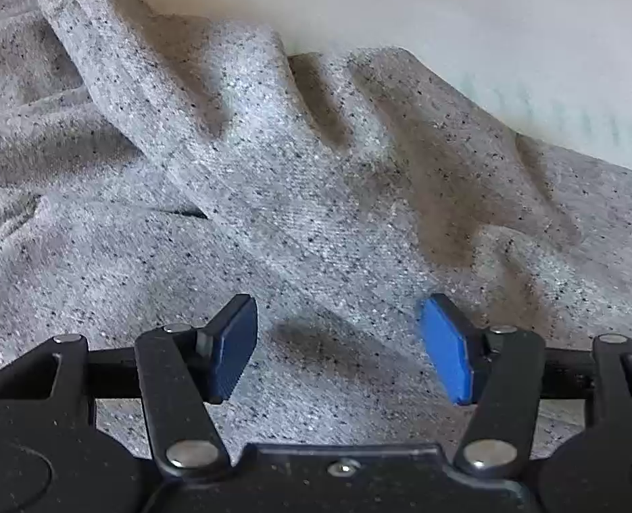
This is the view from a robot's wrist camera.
Next: the spot at <328, 380> or the spot at <219, 333>, which is closer to the camera?
[a] the spot at <219, 333> [b] the spot at <328, 380>
[a] the spot at <219, 333>

Next: the spot at <474, 364> or the spot at <411, 392>, which is closer to the camera?
[a] the spot at <474, 364> [b] the spot at <411, 392>
[a] the spot at <474, 364>

Next: the spot at <230, 276> or the spot at <499, 200>, which is closer to the camera?
[a] the spot at <230, 276> [b] the spot at <499, 200>
[a] the spot at <230, 276>

